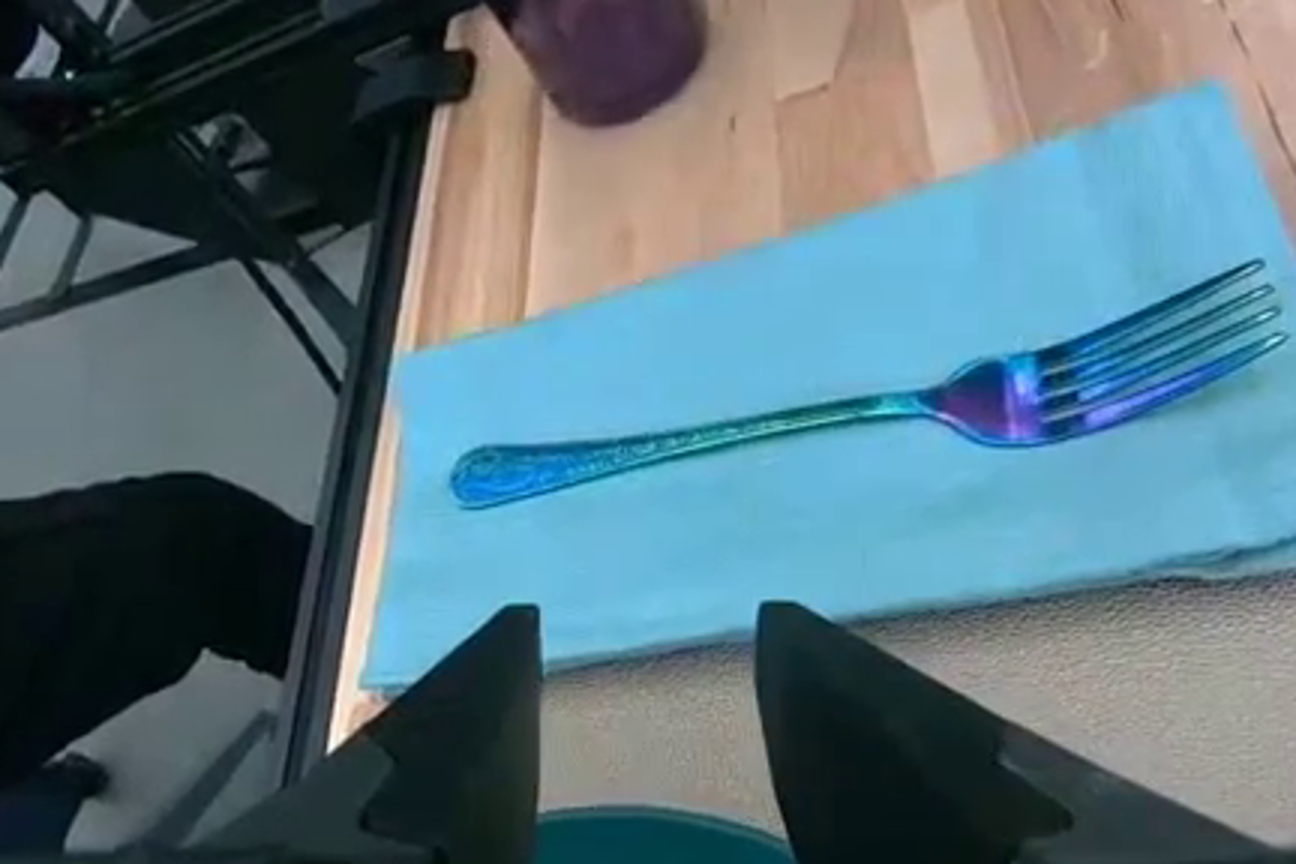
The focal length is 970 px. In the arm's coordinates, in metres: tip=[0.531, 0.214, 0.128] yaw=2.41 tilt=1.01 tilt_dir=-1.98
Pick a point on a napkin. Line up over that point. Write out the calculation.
Napkin: pixel (877, 520)
Where the gripper would land: (878, 854)
Gap right in the picture ≈ 0.015 m
Gap up in the picture ≈ 0.069 m
Picture right, in the arm's axes = (cos(yaw), sin(yaw)) = (cos(2.41), sin(2.41)) = (-0.744, 0.668)
Picture up, in the arm's axes = (-sin(yaw), cos(yaw)) = (-0.668, -0.744)
Move = gap right × picture right + gap up × picture up = 0.015 × (-0.744, 0.668) + 0.069 × (-0.668, -0.744) = (-0.057, -0.041) m
New position = tip + move = (0.531, 0.214) + (-0.057, -0.041) = (0.474, 0.173) m
Distance to move = √((-0.057)² + (-0.041)²) = 0.070 m
Already lined up (within 0.02 m)? 0.070 ≥ 0.02, so no
